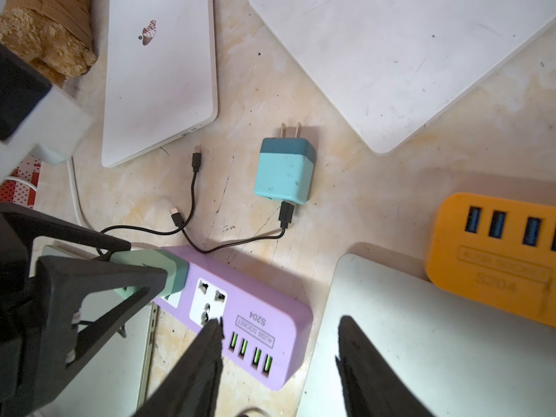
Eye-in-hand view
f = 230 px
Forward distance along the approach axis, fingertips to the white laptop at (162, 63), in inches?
Close to 10.8 inches.

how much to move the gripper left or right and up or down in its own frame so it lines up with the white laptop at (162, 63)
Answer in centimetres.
To line the gripper up with the white laptop at (162, 63) in its own frame, it should move 14.8 centimetres to the left and 10.6 centimetres up.

